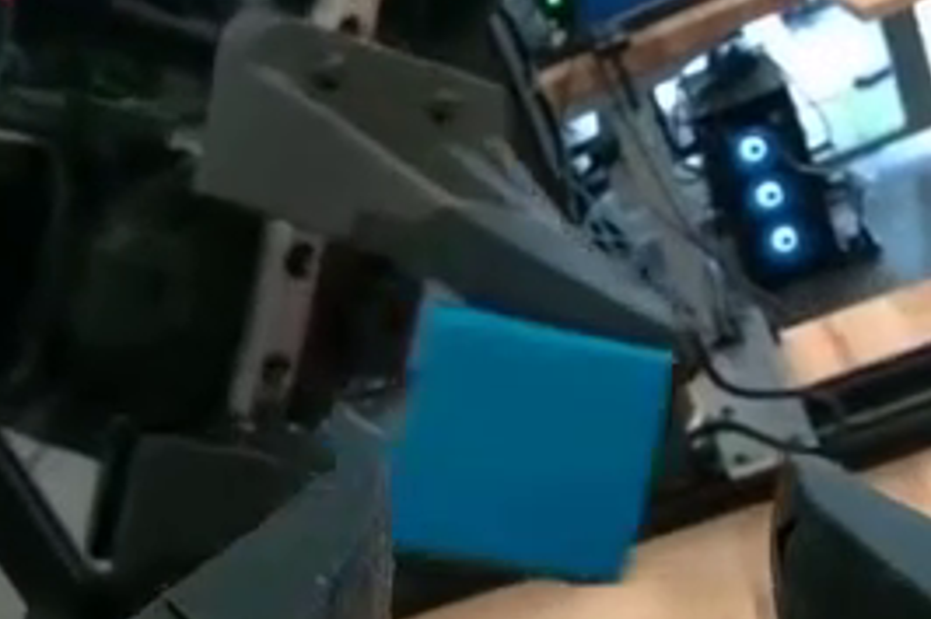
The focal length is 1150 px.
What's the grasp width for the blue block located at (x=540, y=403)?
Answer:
0.030 m
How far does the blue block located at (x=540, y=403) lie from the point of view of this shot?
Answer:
Depth: 0.141 m.
